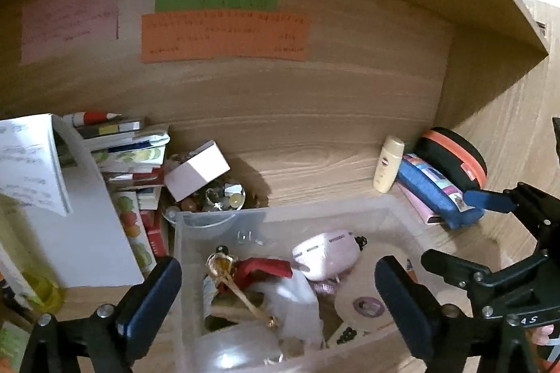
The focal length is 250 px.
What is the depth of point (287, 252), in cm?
29.5
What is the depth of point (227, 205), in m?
0.284
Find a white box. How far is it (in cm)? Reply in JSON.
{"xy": [197, 170], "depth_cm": 25.7}
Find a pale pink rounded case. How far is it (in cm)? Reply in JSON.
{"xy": [328, 252], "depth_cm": 20.2}
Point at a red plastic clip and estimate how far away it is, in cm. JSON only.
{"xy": [263, 270], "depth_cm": 18.0}
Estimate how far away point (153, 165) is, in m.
0.195
